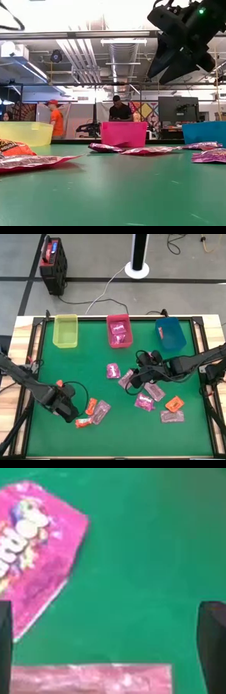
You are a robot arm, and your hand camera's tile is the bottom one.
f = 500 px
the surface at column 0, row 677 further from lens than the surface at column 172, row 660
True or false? false
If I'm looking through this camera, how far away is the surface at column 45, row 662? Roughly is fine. roughly 10 in
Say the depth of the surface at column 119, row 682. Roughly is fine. roughly 9 in
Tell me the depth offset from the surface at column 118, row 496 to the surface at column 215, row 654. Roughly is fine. roughly -7 in
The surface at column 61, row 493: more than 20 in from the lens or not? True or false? false
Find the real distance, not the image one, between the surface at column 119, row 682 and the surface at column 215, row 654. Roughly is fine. roughly 6 in
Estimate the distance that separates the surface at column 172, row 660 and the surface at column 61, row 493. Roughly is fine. roughly 4 in
